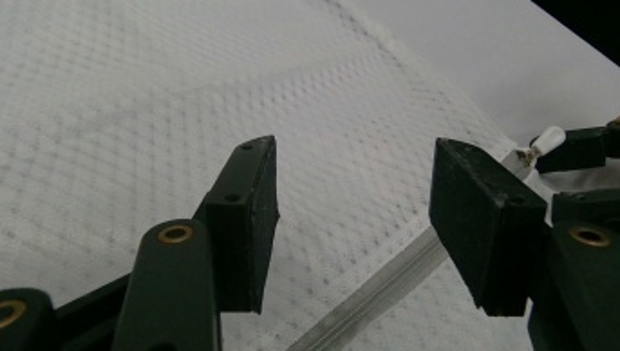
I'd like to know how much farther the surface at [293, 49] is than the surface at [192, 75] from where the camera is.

34 millimetres.

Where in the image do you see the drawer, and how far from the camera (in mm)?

I can't tell, because I don't see any drawer.

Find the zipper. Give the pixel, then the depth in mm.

[367, 294], 144 millimetres

